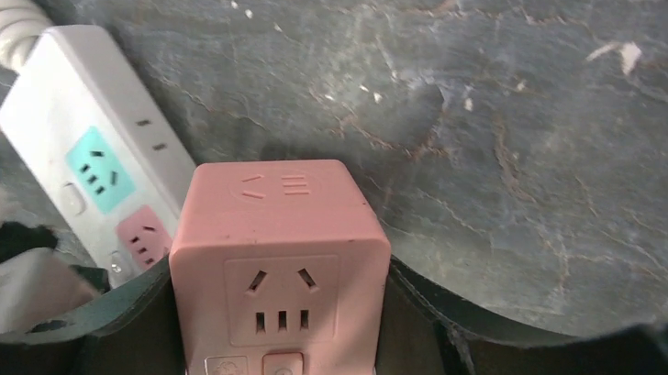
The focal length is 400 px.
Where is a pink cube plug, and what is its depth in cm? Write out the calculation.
Location: (280, 277)
Edges: (173, 287), (388, 265)
Apparent span = sqrt((388 - 173)^2 + (287 - 265)^2) = 216 px
True span ≈ 5.8 cm
Depth = focal length * true span / apparent span = 400 * 5.8 / 216 = 10.7 cm
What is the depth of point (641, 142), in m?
0.12
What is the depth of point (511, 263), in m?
0.15
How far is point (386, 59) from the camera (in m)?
0.14
